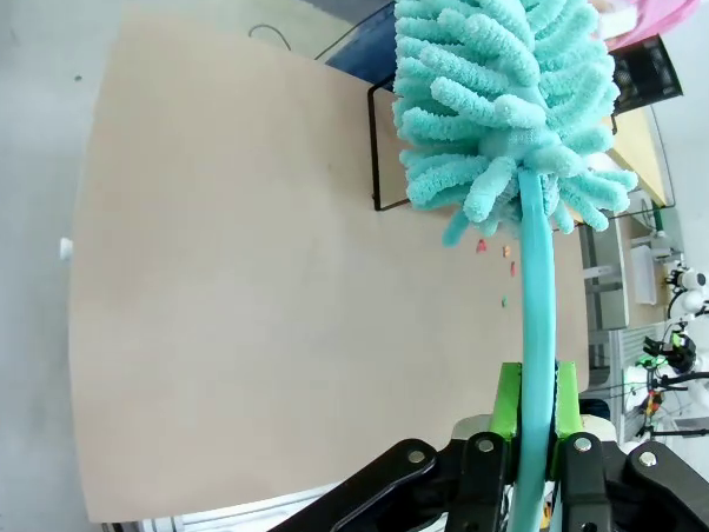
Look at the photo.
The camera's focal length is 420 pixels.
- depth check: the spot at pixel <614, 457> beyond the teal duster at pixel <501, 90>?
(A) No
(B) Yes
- A
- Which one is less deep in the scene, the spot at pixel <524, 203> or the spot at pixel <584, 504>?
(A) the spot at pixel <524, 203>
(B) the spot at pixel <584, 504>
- B
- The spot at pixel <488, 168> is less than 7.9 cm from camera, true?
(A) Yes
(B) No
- B
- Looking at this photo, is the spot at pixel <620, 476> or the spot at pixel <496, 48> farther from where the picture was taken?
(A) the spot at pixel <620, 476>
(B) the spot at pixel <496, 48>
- B
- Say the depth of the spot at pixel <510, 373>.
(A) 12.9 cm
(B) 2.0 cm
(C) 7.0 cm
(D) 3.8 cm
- A
